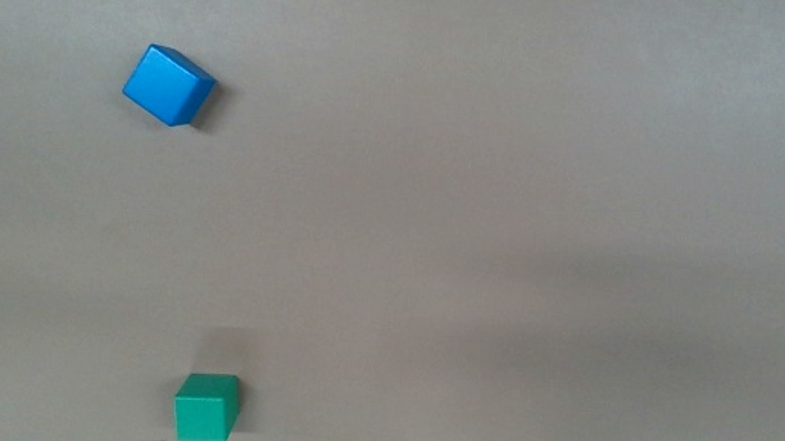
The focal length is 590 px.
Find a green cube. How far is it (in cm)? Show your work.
Location: (208, 406)
Edges: (174, 408), (239, 408)
Apparent size = 239 − 174 = 65 px
True size ≈ 6.2 cm
Distance = focal length × true size ÷ apparent size = 590 × 6.2 ÷ 65 = 56.3 cm
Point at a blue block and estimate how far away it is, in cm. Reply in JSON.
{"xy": [168, 86], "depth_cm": 49.0}
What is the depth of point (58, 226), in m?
0.572
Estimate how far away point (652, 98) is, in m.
0.544
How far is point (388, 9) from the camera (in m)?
0.524
